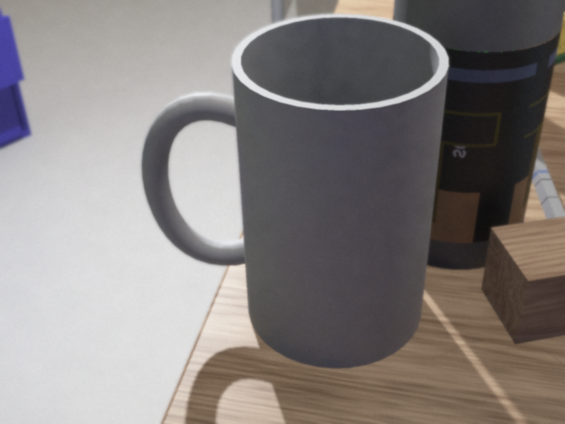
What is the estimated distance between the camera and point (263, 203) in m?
0.27

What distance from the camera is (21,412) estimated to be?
124.0 cm

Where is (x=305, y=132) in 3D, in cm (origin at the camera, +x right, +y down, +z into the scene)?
(0.7, -2.4, 24.3)

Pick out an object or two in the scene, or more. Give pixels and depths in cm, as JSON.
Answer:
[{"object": "mug", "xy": [323, 181], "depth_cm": 25.2}]

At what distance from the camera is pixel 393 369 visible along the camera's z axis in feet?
0.99

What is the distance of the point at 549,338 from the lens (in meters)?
0.31

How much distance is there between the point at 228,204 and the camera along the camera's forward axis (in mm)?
1667

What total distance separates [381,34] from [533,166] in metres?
0.09

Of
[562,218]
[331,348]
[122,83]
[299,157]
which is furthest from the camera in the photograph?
[122,83]

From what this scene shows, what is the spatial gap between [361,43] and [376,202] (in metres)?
0.07

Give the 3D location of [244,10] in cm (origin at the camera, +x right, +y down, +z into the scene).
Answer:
(-11.7, -62.4, 248.6)

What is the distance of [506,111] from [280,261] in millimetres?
103

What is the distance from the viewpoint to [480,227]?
332mm

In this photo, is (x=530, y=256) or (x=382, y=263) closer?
(x=382, y=263)

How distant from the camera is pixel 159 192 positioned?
297mm

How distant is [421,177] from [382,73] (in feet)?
0.17

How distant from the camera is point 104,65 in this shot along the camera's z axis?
86.77 inches

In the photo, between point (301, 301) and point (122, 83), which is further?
point (122, 83)
